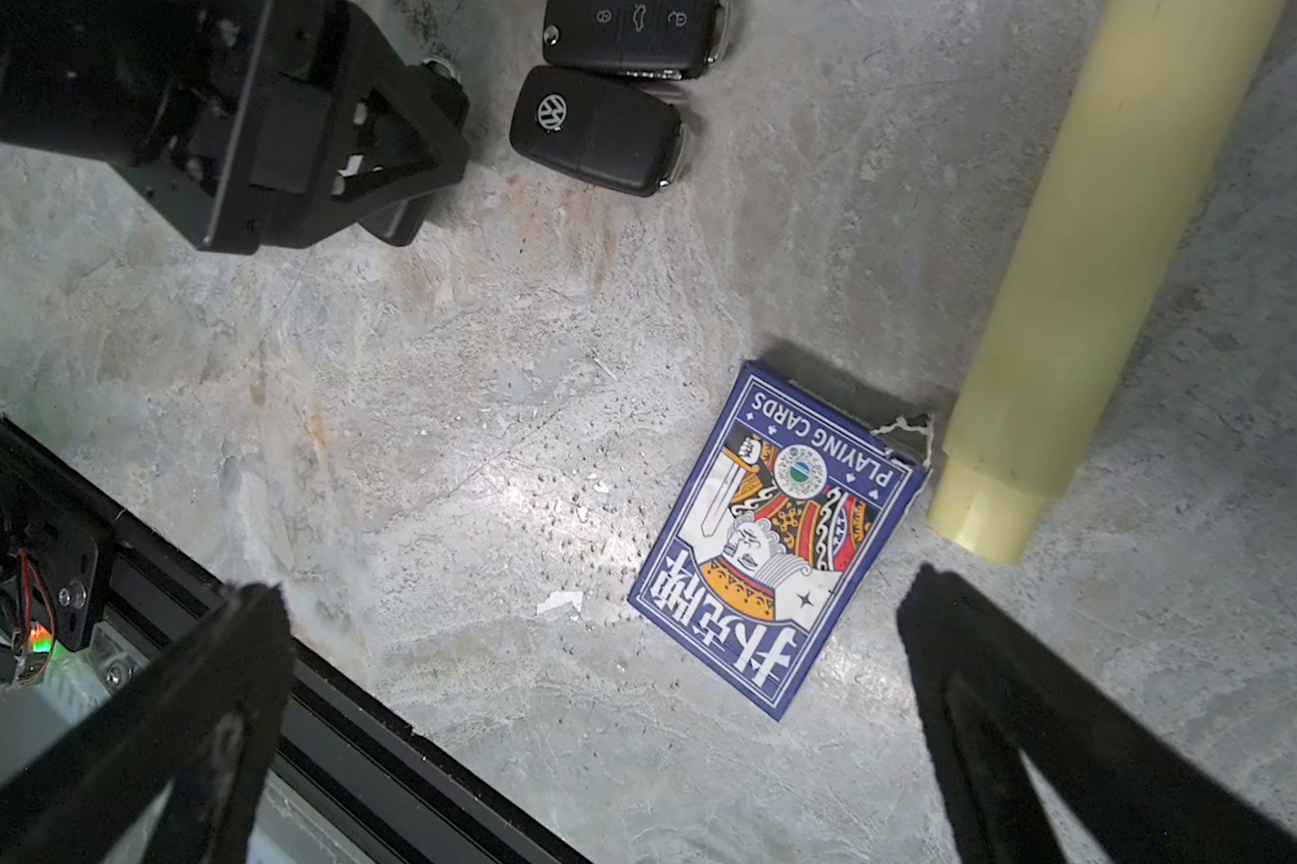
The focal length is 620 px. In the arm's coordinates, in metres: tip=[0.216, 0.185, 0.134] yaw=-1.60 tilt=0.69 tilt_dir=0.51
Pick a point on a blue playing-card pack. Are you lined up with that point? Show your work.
Blue playing-card pack: at (797, 496)
Where the gripper would land, going straight down: (733, 556)
Offset right in the image ≈ 0.019 m
Offset up in the image ≈ 0.019 m
Image right, in the arm's axes = (cos(yaw), sin(yaw)) = (cos(-1.60), sin(-1.60)) = (-0.029, -1.000)
Image up, in the arm's axes = (-sin(yaw), cos(yaw)) = (1.000, -0.029)
Move = offset right * image right + offset up * image up = 0.019 * (-0.029, -1.000) + 0.019 * (1.000, -0.029) = (0.018, -0.020) m
Goal = tip + move = (0.216, 0.185) + (0.018, -0.020) = (0.234, 0.165) m
Distance to move = sqrt(0.018^2 + (-0.020)^2) = 0.027 m
Lined up (within 0.02 m)? 0.027 >= 0.02, so no
